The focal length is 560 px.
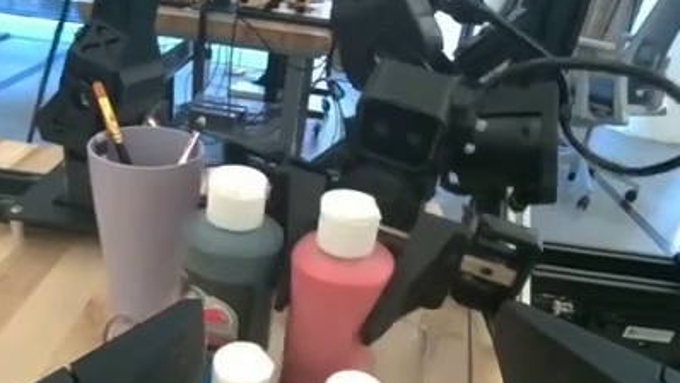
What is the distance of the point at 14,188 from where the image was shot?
0.520m

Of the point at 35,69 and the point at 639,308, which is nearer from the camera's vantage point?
the point at 639,308

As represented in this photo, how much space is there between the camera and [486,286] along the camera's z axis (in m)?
0.312

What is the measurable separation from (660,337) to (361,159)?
0.388 meters

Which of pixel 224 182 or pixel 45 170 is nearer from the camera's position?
pixel 224 182

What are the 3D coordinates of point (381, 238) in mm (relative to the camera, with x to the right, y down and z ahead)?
(23, 26, 309)

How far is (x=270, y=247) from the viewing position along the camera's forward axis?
0.258 m

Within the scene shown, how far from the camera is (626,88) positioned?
2.926 m

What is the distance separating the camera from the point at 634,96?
301.1cm

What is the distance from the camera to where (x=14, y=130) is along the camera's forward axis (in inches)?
106.44

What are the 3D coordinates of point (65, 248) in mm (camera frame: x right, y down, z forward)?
(-241, 50, 467)

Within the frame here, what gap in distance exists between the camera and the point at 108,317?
0.394m

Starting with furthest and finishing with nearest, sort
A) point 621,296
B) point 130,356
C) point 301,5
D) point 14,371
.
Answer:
1. point 301,5
2. point 621,296
3. point 14,371
4. point 130,356

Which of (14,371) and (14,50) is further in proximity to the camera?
(14,50)

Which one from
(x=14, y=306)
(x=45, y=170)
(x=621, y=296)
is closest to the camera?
(x=14, y=306)

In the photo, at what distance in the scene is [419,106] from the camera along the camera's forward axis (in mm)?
286

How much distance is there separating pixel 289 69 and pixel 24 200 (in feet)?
4.380

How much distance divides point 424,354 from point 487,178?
0.145 m

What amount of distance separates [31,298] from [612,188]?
130.22 inches

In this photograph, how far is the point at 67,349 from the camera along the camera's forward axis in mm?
359

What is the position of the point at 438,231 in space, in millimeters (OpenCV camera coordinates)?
(49, 21, 283)

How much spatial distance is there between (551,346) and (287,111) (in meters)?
1.760

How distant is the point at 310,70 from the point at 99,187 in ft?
4.913
